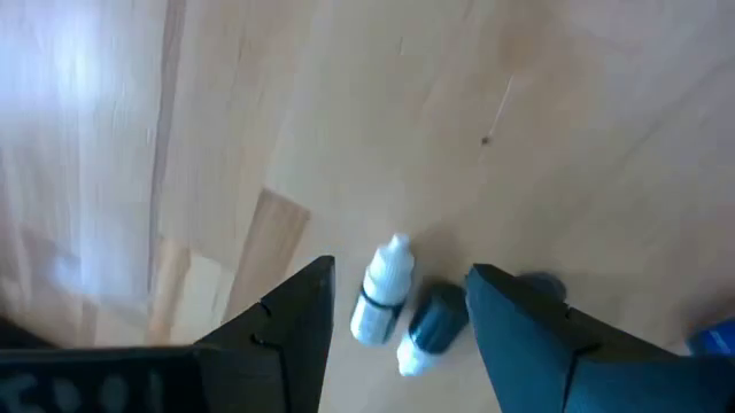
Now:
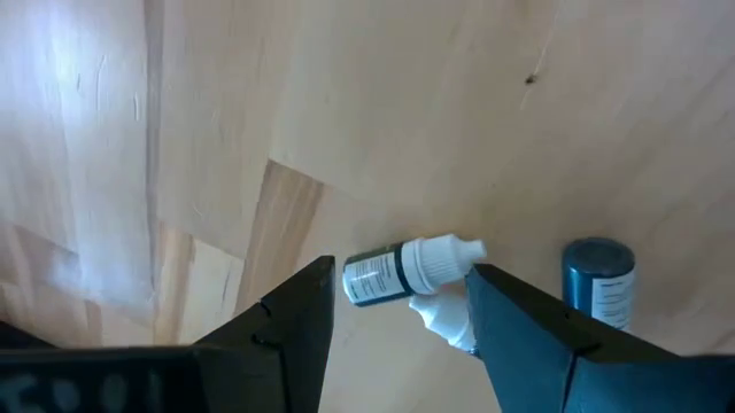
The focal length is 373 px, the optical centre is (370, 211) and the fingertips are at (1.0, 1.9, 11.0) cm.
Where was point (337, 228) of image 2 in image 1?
[318, 247]
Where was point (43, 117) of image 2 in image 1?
[58, 123]
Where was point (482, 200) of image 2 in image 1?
[439, 233]
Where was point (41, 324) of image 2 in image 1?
[38, 323]
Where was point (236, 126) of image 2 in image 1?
[236, 157]
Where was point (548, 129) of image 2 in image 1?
[498, 180]
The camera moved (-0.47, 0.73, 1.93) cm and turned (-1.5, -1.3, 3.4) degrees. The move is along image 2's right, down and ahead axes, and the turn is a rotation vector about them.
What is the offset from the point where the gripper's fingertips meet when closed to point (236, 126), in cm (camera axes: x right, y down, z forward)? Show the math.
Match in image 1: (236, 157)
Lens distortion: small
Without the rotation = (236, 157) rotated by (1.5, 1.3, -3.4) degrees = (242, 155)
Disparity in y = 155 - 126 = 29 px
Pixels from centre = 155 - 211 = -56 px
Depth = (focal length · move down - pixels from centre · move ahead) / disparity = (373 · 0.73 - (-56) · 1.93) / 29 = (272.29 - (-108.08)) / 29 = 380.37 / 29 = 13.1 cm
Right of the camera = (x - centre x) · depth / focal length = (236 - 370) · 13.1 / 373 = -4.7 cm
Down from the camera = (y - centre y) · depth / focal length = (126 - 211) · 13.1 / 373 = -3.0 cm
Offset = (right, down, depth) - fingertips = (-4.7, -3.0, 13.1) - (1.0, 1.9, 11.0) = (-5.7, -4.9, 2.1) cm
Between the fingers? no
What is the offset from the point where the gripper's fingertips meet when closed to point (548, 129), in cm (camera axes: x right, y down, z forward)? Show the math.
Match in image 1: (498, 180)
Lens distortion: small
Without the rotation = (498, 180) rotated by (1.5, 1.3, -3.4) degrees = (506, 162)
Disparity in x = 506 - 548 = -42 px
Pixels from centre = 506 - 370 = 136 px
Depth = (focal length · move right - pixels from centre · move ahead) / disparity = (373 · (-0.47) - 136 · 1.93) / (-42) = (-175.31 - 262.48) / (-42) = -437.79 / (-42) = 10.4 cm
Right of the camera = (x - centre x) · depth / focal length = (548 - 370) · 10.4 / 373 = 5.0 cm
Down from the camera = (y - centre y) · depth / focal length = (129 - 211) · 10.4 / 373 = -2.3 cm
Offset = (right, down, depth) - fingertips = (5.0, -2.3, 10.4) - (1.0, 1.9, 11.0) = (4.0, -4.2, -0.6) cm
Between the fingers? no
